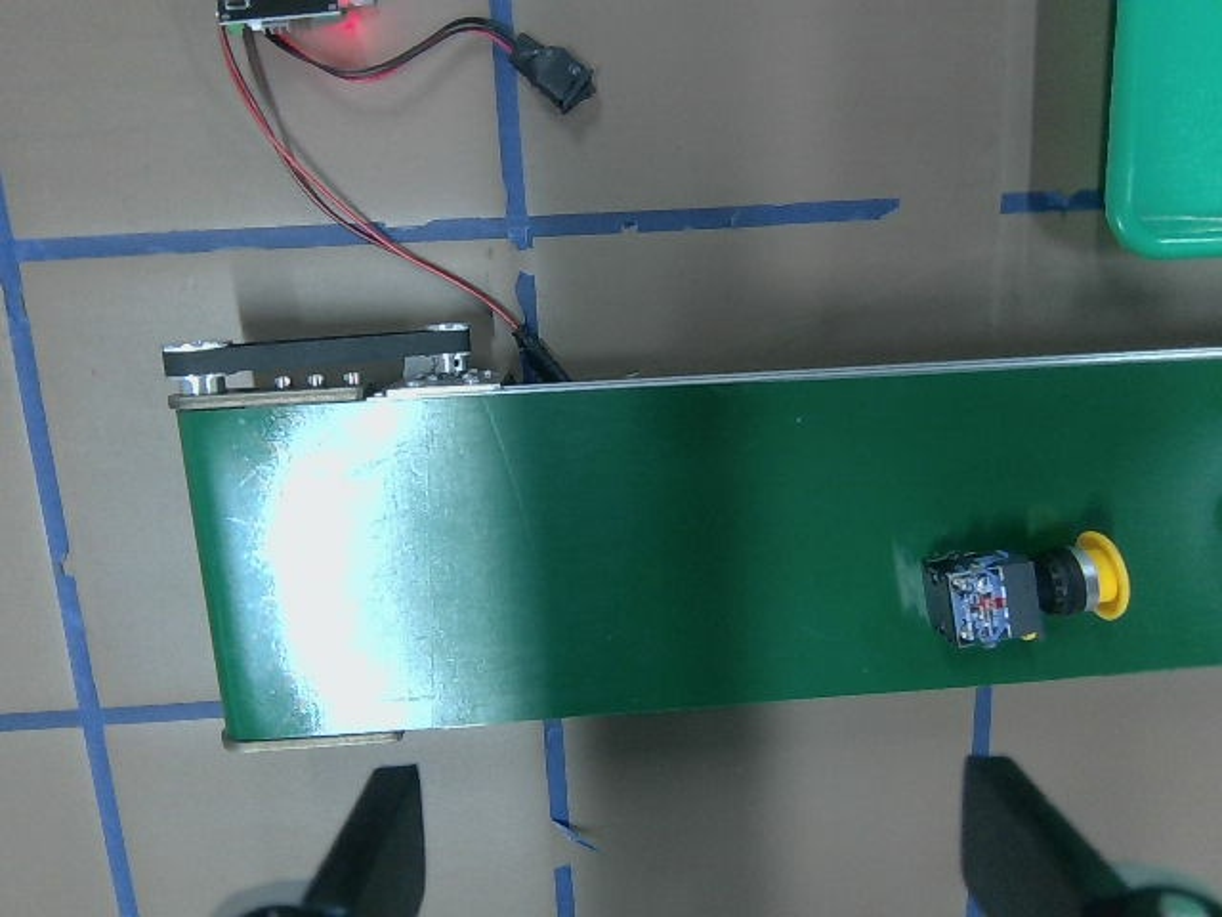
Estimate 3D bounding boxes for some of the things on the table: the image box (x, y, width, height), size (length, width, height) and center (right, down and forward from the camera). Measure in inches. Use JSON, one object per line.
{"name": "black cable connector", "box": [510, 32, 86, 81], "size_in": [1.6, 0.9, 0.6], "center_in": [-1.1, -6.9, 15.9]}

